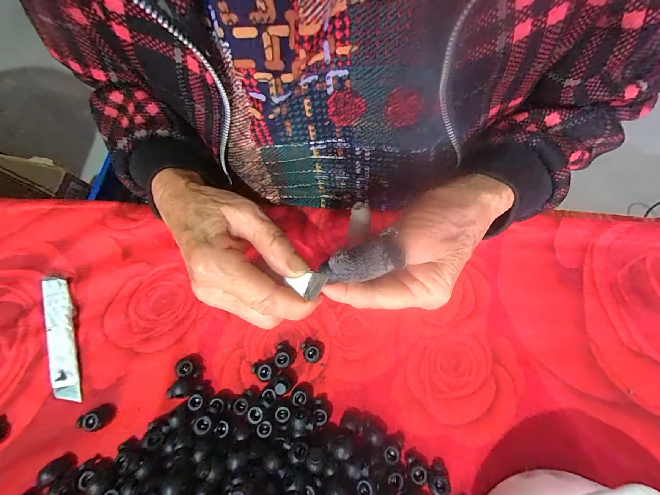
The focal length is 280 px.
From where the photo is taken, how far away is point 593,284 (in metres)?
0.259

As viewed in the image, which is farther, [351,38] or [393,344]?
[393,344]

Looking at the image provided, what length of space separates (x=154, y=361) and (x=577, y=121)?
376mm

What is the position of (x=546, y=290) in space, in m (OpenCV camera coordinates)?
(0.200, 0.039, 0.259)

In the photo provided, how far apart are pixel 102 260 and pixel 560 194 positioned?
14.94 inches

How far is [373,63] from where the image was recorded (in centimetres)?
16.0

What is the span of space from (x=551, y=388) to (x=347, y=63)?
29.4 cm

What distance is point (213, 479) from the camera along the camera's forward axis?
0.614 feet

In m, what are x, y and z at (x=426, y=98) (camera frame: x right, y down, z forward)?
(0.058, -0.089, 0.168)

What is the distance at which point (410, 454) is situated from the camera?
0.216 metres

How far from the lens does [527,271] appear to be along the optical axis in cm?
26.3

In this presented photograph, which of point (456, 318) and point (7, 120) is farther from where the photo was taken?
point (7, 120)

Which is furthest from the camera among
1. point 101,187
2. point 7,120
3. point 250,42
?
point 7,120

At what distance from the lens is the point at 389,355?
0.794 ft

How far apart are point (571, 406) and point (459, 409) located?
3.66 inches

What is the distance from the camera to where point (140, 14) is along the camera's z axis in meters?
0.160

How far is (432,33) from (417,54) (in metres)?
0.011

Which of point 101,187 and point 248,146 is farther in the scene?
point 101,187

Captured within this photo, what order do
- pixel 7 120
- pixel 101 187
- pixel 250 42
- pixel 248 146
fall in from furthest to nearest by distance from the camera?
pixel 7 120 > pixel 101 187 > pixel 248 146 > pixel 250 42

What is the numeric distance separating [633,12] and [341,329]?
272 mm

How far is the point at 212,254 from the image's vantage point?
0.161m

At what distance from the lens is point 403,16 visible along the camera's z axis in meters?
0.140

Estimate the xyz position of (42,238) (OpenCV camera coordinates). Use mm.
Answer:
(-265, -9, 259)
